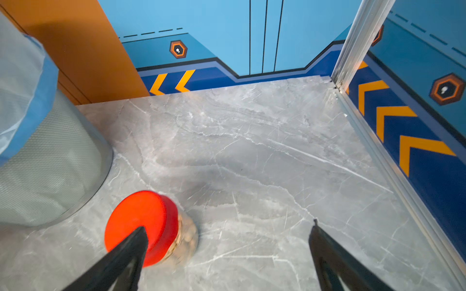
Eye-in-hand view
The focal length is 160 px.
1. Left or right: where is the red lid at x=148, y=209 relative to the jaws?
I'm going with left.
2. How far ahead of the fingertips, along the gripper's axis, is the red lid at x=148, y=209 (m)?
About 0.063 m along the axis.
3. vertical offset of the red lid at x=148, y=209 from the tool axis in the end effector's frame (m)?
It's 0.051 m down.
